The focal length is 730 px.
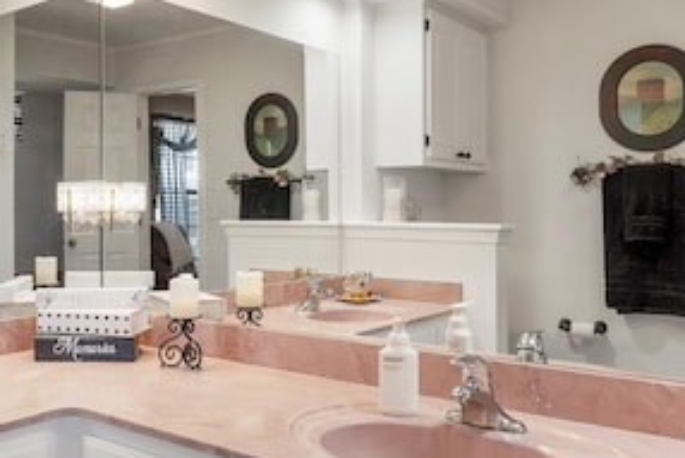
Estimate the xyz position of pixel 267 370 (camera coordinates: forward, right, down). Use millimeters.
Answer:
(1931, -207, 369)

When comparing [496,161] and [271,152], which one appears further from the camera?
[271,152]

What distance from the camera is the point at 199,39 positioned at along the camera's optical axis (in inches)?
88.2

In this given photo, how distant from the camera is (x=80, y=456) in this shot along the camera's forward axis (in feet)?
4.97

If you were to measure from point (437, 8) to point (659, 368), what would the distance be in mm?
899

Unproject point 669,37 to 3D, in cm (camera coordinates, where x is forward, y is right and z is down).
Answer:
(153, 61, -37)

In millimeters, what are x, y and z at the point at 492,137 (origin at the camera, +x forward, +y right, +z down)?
(1700, 316, -203)

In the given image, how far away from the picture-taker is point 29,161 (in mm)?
2203

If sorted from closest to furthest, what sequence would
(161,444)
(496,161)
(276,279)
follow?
1. (161,444)
2. (496,161)
3. (276,279)

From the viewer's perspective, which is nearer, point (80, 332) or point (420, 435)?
point (420, 435)

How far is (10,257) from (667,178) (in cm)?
176

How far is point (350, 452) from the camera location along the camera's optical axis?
1.49 meters

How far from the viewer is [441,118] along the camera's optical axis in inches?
70.7

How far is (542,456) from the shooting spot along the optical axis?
140 cm

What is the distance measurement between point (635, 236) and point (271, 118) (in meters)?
1.02

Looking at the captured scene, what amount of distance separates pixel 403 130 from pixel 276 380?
27.4 inches

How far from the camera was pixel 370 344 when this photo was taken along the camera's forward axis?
1.82 metres

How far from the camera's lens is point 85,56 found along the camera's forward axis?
2317mm

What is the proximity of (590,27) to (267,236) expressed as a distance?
1.01 m

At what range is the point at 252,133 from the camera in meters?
2.18

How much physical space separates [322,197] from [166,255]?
23.7 inches

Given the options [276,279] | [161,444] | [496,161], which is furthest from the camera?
[276,279]

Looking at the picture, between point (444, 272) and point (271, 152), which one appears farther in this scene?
point (271, 152)
